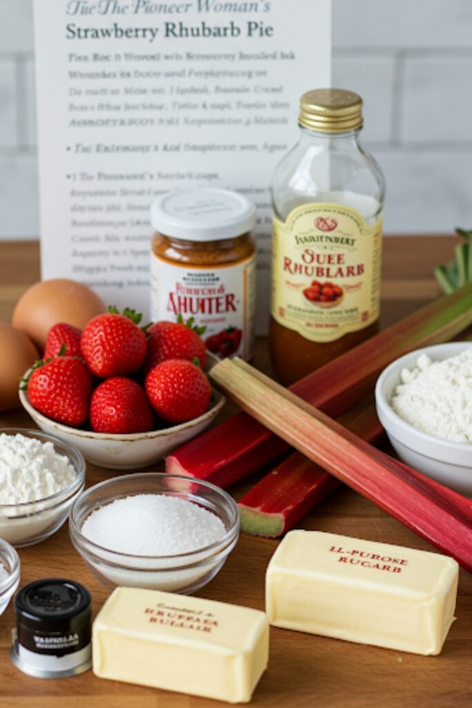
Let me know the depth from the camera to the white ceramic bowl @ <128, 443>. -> 940 mm
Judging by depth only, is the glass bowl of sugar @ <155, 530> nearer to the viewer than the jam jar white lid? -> yep
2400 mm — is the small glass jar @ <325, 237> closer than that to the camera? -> yep
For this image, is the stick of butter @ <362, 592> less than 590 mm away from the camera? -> nope
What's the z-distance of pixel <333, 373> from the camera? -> 1017 mm
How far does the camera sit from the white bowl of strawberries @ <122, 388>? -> 944 mm
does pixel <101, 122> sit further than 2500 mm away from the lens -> nope
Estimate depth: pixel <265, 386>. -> 973 mm
